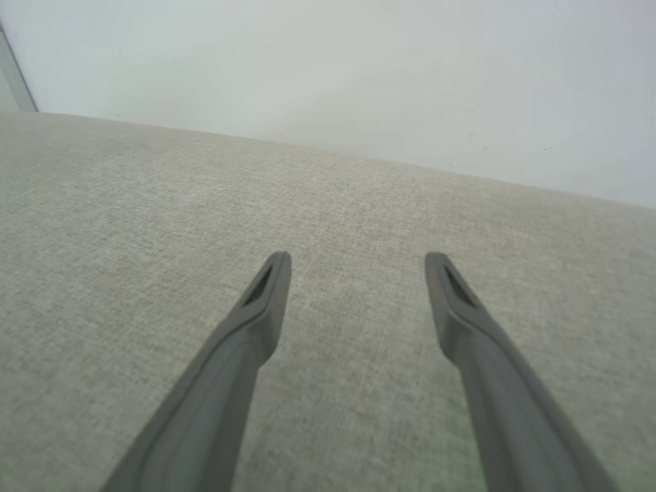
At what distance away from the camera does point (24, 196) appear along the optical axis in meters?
0.205

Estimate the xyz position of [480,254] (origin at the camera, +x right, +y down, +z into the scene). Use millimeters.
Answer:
(73, 4, 155)

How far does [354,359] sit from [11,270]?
0.151 meters

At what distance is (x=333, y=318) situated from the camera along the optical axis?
0.122 meters

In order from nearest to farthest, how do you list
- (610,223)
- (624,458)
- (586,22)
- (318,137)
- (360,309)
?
(624,458) → (360,309) → (610,223) → (586,22) → (318,137)

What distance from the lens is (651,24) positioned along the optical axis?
29.1 centimetres

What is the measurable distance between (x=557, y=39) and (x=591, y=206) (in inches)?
9.57

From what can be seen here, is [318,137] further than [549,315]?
Yes

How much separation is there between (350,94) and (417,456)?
0.457 metres

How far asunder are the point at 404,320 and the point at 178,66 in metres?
0.601

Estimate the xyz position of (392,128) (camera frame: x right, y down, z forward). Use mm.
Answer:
(90, -163, 457)

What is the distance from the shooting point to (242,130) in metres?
0.564

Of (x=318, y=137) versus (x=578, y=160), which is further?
(x=318, y=137)

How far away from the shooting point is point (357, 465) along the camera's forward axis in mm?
83

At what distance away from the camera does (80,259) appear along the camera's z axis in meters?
0.152

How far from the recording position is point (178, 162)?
0.253 meters

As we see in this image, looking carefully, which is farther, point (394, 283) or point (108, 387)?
point (394, 283)

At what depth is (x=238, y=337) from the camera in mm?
80

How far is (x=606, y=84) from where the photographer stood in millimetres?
331

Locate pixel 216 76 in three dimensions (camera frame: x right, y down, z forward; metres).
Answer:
(-0.173, -0.265, 0.531)

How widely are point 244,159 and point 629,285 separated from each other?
255 millimetres

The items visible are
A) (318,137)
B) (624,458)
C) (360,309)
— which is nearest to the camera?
(624,458)

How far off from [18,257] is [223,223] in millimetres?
89
